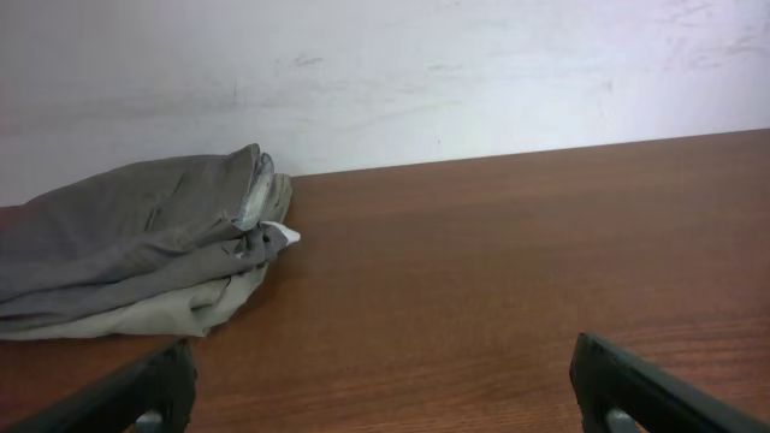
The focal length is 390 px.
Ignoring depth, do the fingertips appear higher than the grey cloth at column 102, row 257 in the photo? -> no
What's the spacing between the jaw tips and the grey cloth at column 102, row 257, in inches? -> ~13.8in
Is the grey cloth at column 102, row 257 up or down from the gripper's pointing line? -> down
